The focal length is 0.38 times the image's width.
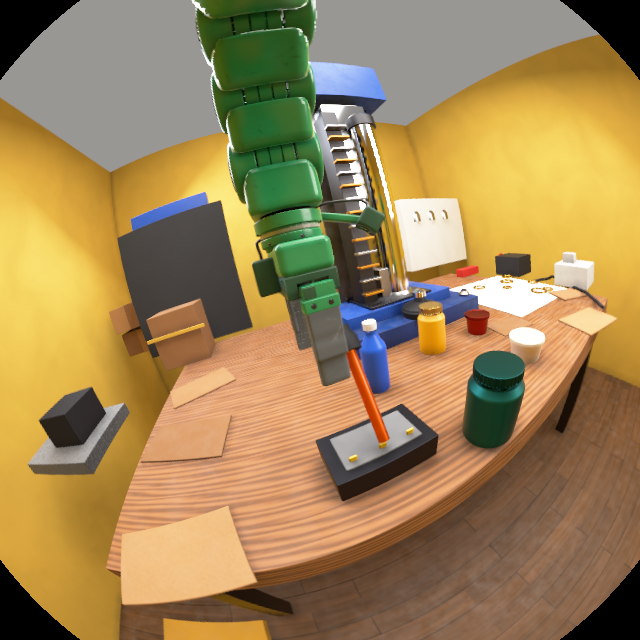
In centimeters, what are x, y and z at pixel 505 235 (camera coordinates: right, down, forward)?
(160.6, -73.2, 156.4)

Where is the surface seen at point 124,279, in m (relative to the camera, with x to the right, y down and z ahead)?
(-1.727, -0.358, 1.618)

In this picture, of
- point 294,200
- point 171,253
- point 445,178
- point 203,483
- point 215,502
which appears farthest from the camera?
point 445,178

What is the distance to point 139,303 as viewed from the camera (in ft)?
3.45

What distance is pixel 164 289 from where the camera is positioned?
3.556ft

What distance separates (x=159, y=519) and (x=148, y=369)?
6.376 feet

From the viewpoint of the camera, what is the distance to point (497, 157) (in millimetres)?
1295

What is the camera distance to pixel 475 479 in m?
0.25

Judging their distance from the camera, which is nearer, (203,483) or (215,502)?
(215,502)

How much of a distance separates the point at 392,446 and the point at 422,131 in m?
2.94

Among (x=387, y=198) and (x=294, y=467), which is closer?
(x=294, y=467)

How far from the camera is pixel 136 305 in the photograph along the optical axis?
104.7 centimetres

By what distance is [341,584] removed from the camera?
491 millimetres

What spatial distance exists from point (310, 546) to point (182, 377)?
0.79 meters

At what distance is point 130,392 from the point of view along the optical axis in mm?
1327

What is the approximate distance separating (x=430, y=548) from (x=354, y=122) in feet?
5.23

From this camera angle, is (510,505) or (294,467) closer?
(294,467)

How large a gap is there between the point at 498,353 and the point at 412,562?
0.88 metres

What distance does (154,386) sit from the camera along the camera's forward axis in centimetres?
173.4

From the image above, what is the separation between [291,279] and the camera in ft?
0.65

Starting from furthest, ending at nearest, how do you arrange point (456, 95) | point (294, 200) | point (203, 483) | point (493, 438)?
point (456, 95)
point (203, 483)
point (493, 438)
point (294, 200)

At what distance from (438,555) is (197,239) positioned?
177.6 centimetres

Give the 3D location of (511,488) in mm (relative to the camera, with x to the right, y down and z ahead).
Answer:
(847, 746, 635)
